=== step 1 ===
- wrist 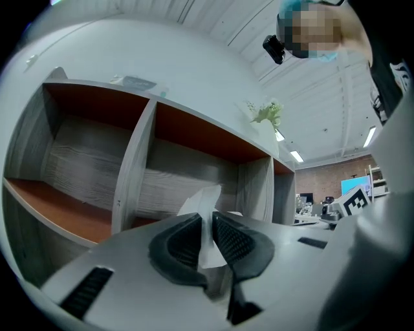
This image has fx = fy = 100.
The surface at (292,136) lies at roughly 229.6 cm from the camera.
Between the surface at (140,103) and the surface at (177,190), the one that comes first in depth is the surface at (140,103).
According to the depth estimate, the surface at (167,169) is 23.4 cm from the camera.
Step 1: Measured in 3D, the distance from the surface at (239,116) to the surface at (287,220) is 53.4 cm.
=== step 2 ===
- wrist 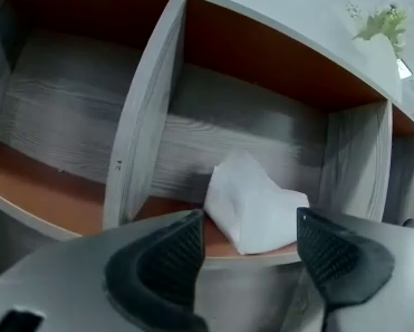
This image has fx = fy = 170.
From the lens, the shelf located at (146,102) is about 11.9 cm away.
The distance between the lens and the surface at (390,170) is 28.5 cm.
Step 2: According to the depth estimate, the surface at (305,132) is 26.7 cm from the camera.
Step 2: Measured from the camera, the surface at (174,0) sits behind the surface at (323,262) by 3.7 cm.
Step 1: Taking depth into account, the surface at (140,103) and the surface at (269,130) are 43.8 cm apart.
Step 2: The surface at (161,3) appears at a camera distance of 11.3 cm.
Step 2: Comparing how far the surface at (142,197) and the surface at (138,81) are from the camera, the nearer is the surface at (138,81).
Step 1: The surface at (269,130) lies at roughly 35.7 cm from the camera.
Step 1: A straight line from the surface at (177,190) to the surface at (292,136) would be 345.1 cm long.
